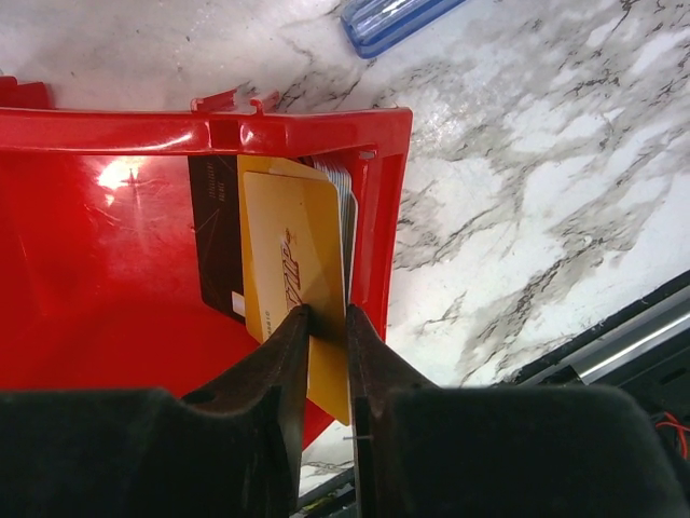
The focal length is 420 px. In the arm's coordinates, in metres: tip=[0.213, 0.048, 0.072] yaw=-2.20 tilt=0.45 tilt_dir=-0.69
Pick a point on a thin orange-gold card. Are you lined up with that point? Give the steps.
Thin orange-gold card: pixel (293, 213)
Going straight down, the gripper lands at: (331, 317)
Error right in the picture ≈ -0.011 m
Error up in the picture ≈ 0.038 m
Picture right, in the arm's axes = (cos(yaw), sin(yaw)) = (cos(-2.20), sin(-2.20)) = (-0.589, -0.808)
Picture up, in the arm's axes = (-sin(yaw), cos(yaw)) = (0.808, -0.589)
Move = error right × picture right + error up × picture up = -0.011 × (-0.589, -0.808) + 0.038 × (0.808, -0.589) = (0.037, -0.013) m
New position = tip + move = (0.213, 0.048) + (0.037, -0.013) = (0.250, 0.035) m
Length of the move = √(0.037² + (-0.013)²) = 0.039 m
Lined up (within 0.02 m)? 0.039 ≥ 0.02, so no
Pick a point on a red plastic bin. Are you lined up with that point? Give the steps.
Red plastic bin: pixel (104, 310)
Going straight down, the gripper lands at: (331, 317)
Error right in the picture ≈ -0.114 m
Error up in the picture ≈ -0.025 m
Picture right, in the arm's axes = (cos(yaw), sin(yaw)) = (cos(-2.20), sin(-2.20)) = (-0.589, -0.808)
Picture up, in the arm's axes = (-sin(yaw), cos(yaw)) = (0.808, -0.589)
Move = error right × picture right + error up × picture up = -0.114 × (-0.589, -0.808) + (-0.025) × (0.808, -0.589) = (0.047, 0.107) m
New position = tip + move = (0.213, 0.048) + (0.047, 0.107) = (0.260, 0.155) m
Length of the move = √(0.047² + 0.107²) = 0.117 m
Lined up (within 0.02 m)? 0.117 ≥ 0.02, so no
